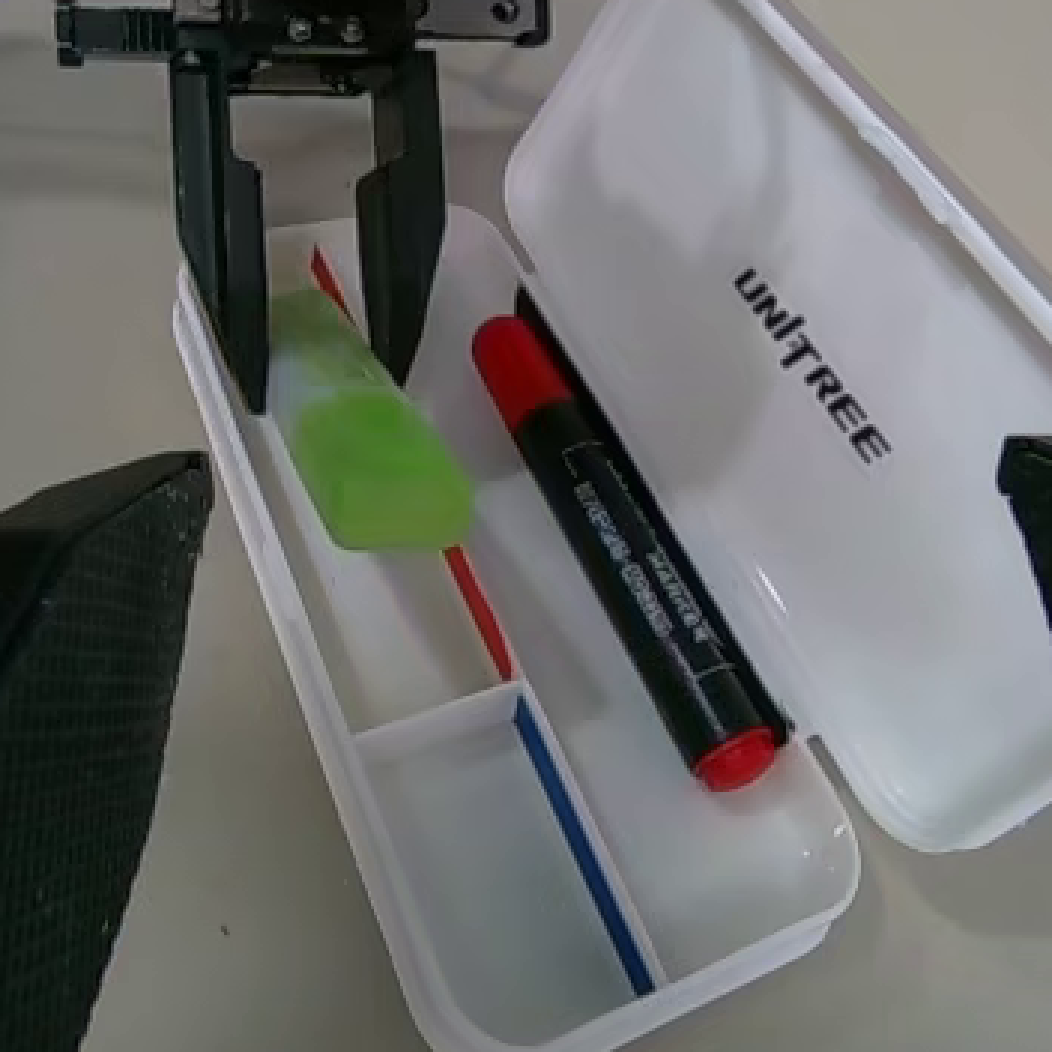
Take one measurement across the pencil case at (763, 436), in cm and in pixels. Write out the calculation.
Real size ~ 15.8 cm
Edges: (311, 738), (1017, 267)
Size in pixels = sqrt((1017 - 311)**2 + (738 - 267)**2) = 849 px
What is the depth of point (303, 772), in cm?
22.9
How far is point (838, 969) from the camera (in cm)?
22.1
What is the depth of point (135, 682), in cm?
8.3
